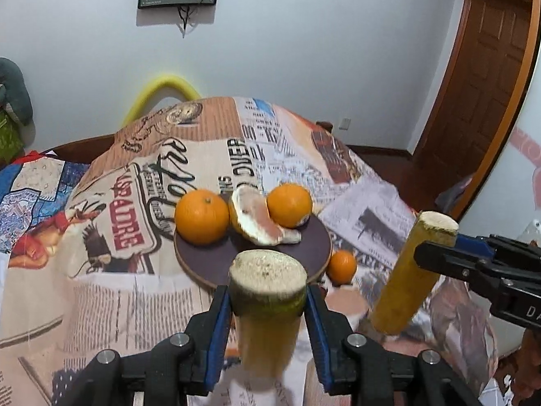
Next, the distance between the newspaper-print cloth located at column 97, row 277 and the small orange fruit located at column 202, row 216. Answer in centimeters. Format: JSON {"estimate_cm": 14.0}
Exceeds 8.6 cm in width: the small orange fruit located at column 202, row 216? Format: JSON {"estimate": false}
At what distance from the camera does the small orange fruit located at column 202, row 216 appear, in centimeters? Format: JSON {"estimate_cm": 27.4}
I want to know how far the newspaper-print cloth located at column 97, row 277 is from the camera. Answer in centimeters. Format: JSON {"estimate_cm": 22.4}
